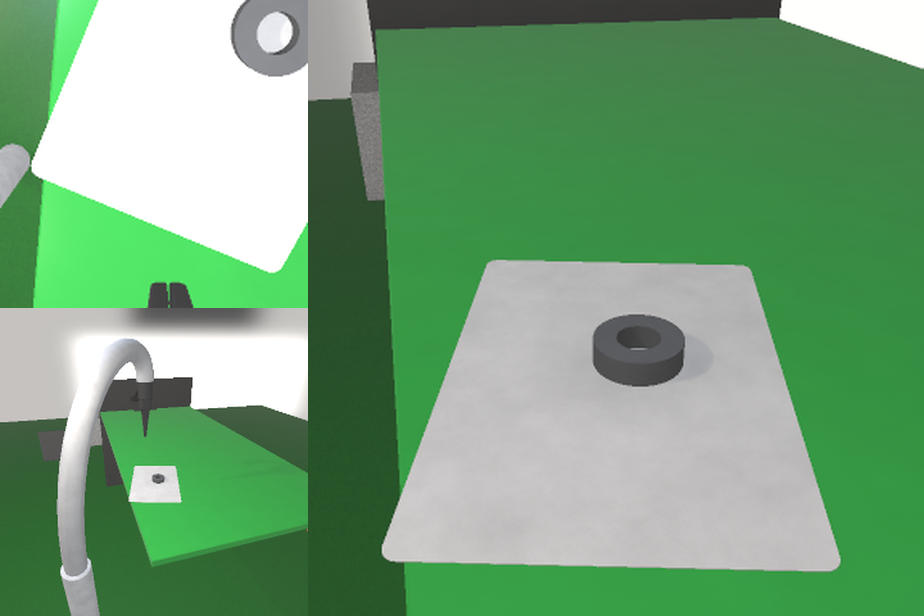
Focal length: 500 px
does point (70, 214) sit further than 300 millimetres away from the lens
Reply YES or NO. YES
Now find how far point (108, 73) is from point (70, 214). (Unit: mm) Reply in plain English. The real-world distance between point (70, 214) and point (108, 73) is approximately 126 millimetres.
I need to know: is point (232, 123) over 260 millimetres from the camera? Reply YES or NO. YES
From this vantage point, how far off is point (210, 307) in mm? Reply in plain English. The distance from the camera to point (210, 307) comes out to 464 millimetres.
